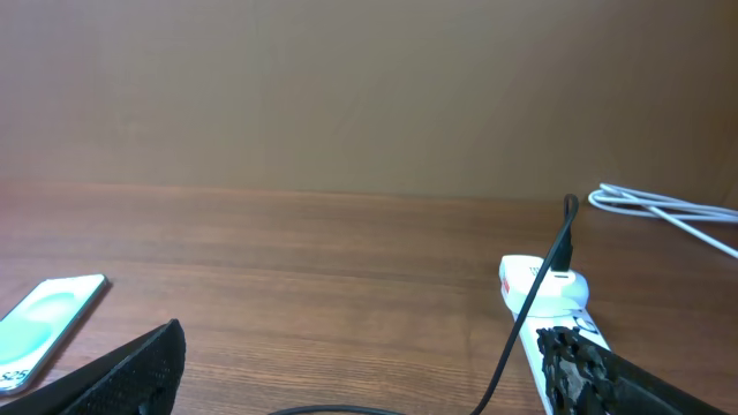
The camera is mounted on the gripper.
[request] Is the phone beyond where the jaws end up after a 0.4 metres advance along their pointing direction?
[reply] no
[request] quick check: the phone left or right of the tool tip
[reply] left
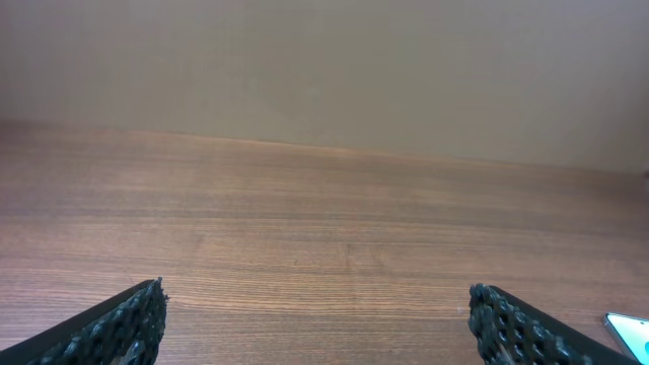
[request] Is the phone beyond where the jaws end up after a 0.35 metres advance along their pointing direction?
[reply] no
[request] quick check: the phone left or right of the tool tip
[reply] right
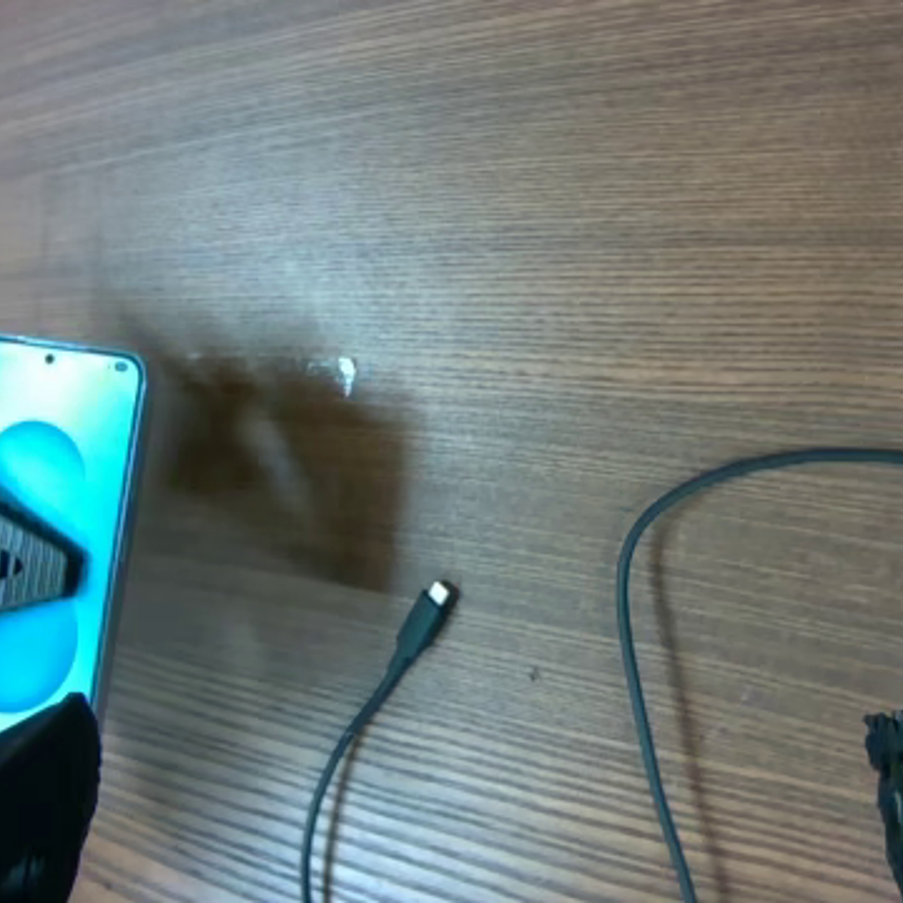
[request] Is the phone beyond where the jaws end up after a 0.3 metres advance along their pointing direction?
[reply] no
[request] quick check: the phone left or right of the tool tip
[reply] left
